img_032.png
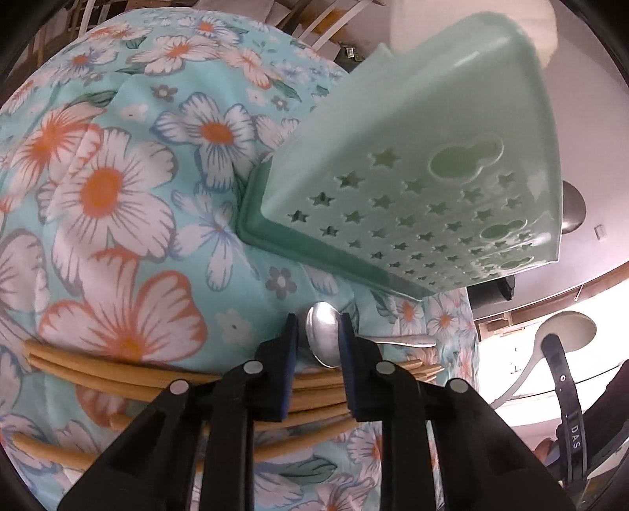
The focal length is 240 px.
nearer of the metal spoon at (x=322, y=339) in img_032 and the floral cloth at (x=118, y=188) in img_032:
floral cloth
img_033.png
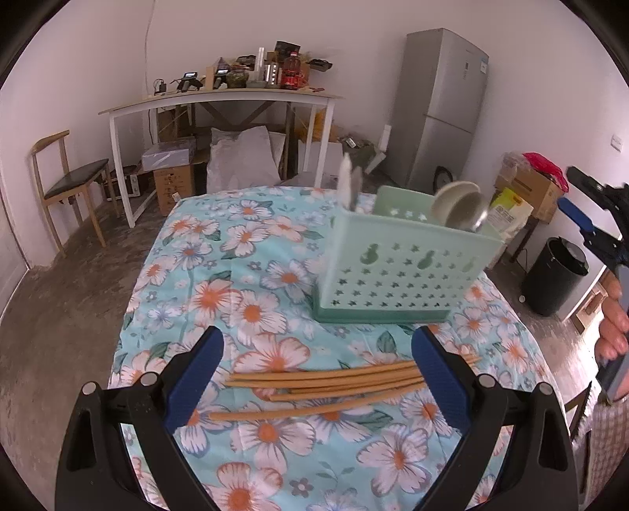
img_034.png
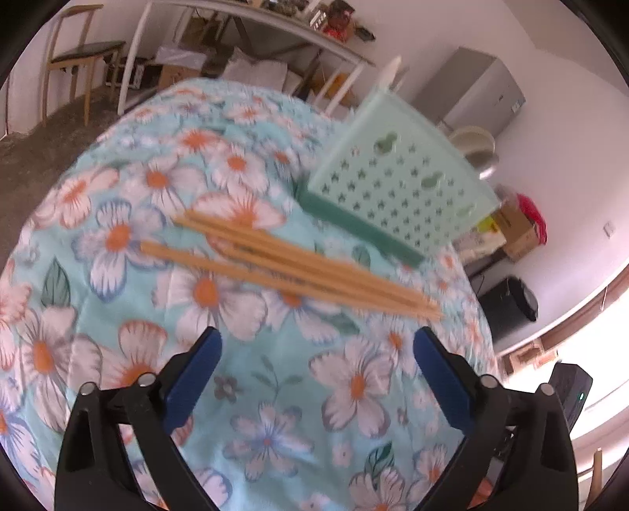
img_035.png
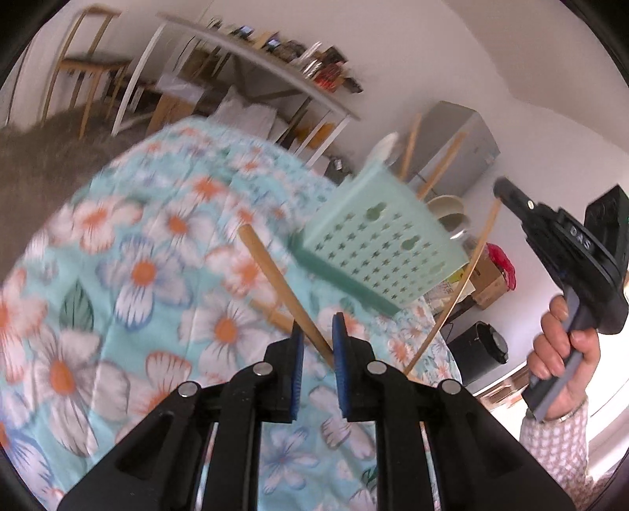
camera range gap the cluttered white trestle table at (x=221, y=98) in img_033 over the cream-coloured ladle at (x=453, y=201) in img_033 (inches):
24
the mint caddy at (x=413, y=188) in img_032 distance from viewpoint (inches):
3
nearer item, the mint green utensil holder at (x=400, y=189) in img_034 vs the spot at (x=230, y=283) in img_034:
spot at (x=230, y=283) in img_034
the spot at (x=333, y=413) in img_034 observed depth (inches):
5
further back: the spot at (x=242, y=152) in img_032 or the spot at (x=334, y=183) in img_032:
spot at (x=242, y=152) in img_032
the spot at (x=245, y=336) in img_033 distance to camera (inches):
8
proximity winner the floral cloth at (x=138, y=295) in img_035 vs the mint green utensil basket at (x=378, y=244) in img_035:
floral cloth
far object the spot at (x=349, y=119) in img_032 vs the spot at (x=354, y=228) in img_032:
spot at (x=354, y=228) in img_032
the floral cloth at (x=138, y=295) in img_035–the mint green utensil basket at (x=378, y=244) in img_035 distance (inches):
9
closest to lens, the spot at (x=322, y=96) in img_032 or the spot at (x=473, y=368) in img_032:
spot at (x=322, y=96) in img_032
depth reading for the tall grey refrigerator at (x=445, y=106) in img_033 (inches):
58
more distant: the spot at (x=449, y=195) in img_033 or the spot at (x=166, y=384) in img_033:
spot at (x=449, y=195) in img_033
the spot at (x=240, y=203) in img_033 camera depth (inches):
16
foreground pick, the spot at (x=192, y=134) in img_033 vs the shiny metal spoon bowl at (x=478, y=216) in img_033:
shiny metal spoon bowl at (x=478, y=216) in img_033
